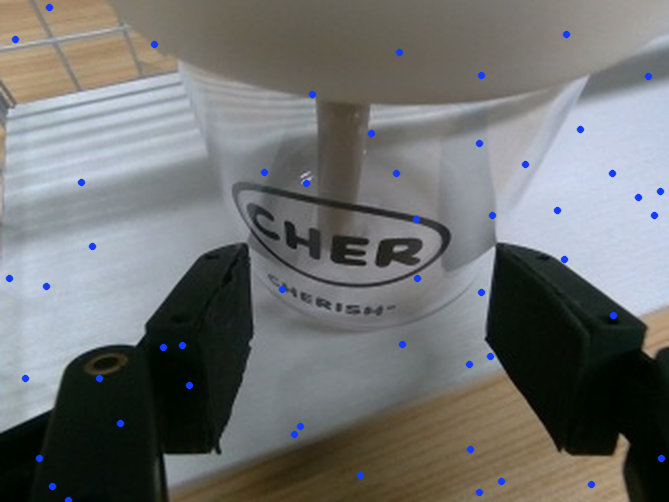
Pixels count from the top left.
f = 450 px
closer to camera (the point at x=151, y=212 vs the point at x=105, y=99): the point at x=151, y=212
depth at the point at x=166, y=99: 17 centimeters
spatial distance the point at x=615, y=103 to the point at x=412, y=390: 14 centimeters
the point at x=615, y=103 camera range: 17 centimeters
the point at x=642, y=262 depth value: 14 centimeters
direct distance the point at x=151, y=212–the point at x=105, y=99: 6 centimeters
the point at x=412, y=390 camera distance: 12 centimeters
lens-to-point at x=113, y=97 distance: 17 centimeters
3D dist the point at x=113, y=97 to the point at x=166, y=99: 2 centimeters
